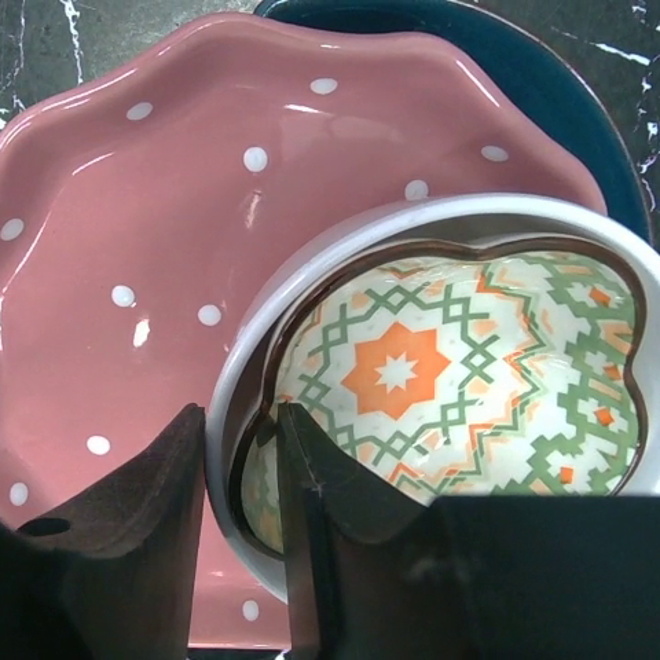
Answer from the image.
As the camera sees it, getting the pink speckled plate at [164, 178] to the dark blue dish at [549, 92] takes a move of 0.10 m to the right, 0.02 m up and 0.00 m forward.
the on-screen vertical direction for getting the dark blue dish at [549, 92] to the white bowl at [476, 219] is down
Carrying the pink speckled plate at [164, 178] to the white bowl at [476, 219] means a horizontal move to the right in the frame.
